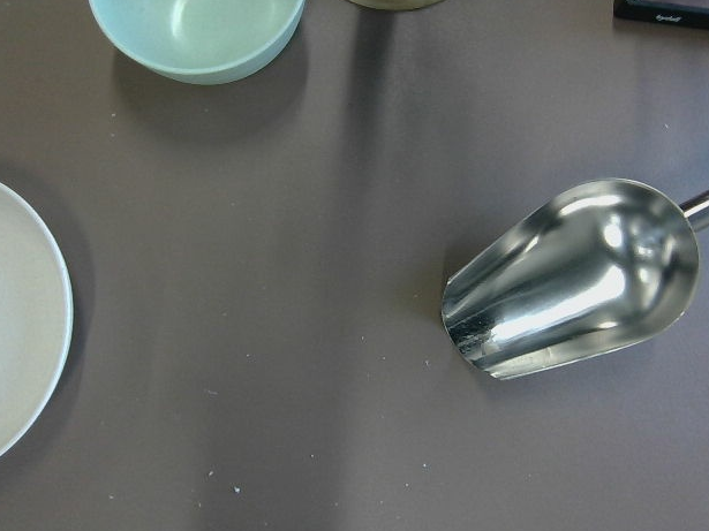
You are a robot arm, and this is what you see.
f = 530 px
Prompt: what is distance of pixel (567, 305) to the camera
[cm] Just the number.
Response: 32.0

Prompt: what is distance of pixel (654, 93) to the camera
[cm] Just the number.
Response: 35.3

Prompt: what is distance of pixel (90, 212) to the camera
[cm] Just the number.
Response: 35.8

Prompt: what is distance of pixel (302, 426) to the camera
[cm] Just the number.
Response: 33.7

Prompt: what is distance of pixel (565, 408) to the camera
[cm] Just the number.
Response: 33.3

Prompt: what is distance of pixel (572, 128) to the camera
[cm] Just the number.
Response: 35.2

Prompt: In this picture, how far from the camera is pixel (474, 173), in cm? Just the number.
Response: 35.1

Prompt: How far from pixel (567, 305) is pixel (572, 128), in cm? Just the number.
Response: 12.1

